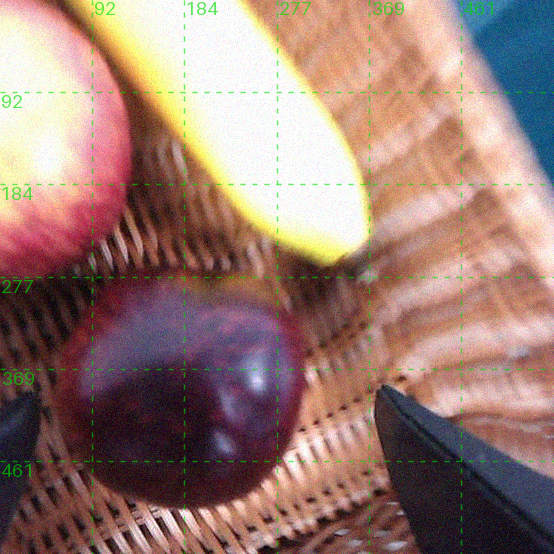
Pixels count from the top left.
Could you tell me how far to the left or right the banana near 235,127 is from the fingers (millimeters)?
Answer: 6 mm to the right
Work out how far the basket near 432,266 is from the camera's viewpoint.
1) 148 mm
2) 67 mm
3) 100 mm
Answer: 1)
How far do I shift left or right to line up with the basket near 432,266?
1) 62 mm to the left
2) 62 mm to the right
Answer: 2)
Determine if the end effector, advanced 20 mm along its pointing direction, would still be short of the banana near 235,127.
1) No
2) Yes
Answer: 2)
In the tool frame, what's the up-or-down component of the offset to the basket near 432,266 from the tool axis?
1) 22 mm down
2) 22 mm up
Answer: 2)
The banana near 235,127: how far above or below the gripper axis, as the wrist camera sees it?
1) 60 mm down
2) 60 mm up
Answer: 2)
